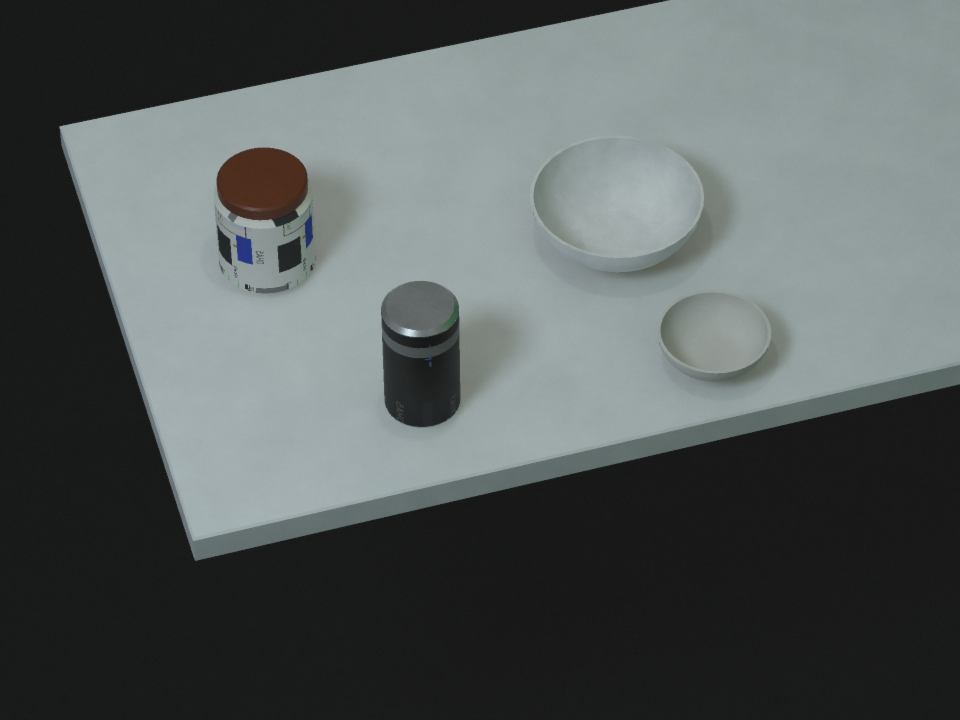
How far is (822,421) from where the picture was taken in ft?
13.470

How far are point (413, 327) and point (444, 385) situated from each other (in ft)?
0.249

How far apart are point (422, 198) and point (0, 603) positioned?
80.9 cm

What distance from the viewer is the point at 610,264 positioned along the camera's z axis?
10.783ft

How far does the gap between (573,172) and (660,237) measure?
101mm

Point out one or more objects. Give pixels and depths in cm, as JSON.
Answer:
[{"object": "can", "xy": [421, 353], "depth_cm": 314.0}, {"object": "bowl", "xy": [713, 335], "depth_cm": 328.0}]

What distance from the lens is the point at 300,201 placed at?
10.706 ft

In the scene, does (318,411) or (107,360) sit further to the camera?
(107,360)

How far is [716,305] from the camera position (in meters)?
3.283

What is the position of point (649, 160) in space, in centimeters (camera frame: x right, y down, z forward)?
(15.4, -18.1, 338.5)

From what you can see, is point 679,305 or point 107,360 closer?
point 679,305

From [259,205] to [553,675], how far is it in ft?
2.687

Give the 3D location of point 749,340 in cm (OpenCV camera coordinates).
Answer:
(23.7, -1.7, 326.9)

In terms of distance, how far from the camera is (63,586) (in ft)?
12.969

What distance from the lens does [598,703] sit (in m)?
3.842

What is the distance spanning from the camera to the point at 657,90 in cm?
350.1

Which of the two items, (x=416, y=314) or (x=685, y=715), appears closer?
(x=416, y=314)

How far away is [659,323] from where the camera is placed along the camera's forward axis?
3251 mm
